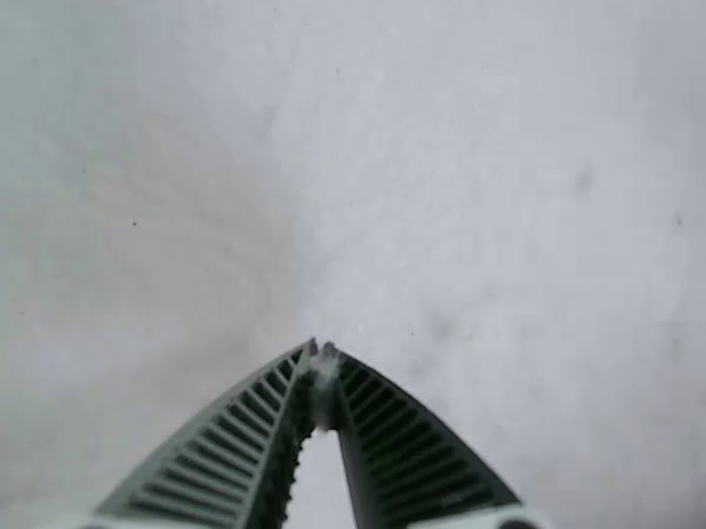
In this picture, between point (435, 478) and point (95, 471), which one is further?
point (95, 471)

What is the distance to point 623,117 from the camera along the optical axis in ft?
0.487

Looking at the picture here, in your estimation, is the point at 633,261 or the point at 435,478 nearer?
the point at 435,478

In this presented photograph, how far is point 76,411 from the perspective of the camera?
0.142 meters

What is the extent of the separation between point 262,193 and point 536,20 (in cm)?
8.8

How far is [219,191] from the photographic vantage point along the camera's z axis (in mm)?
143

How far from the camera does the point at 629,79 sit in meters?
0.148

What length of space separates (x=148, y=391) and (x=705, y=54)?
7.05 inches

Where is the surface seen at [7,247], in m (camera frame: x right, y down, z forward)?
(-0.091, -0.004, 0.140)

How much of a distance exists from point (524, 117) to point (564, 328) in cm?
5.9

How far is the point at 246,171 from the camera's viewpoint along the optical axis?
14.3cm

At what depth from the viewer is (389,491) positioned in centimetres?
8.8

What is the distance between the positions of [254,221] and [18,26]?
80 mm

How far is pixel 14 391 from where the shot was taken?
14.1 cm

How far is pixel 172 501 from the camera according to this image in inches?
3.14

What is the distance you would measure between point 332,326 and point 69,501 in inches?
3.31

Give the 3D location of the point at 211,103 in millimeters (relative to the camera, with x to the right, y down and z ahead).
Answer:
(-38, -43, 142)

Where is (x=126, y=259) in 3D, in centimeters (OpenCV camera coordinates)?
(-6.0, -0.1, 14.2)

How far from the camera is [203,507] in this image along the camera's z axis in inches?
3.16

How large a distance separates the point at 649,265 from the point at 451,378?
0.064 metres

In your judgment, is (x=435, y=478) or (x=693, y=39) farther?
(x=693, y=39)
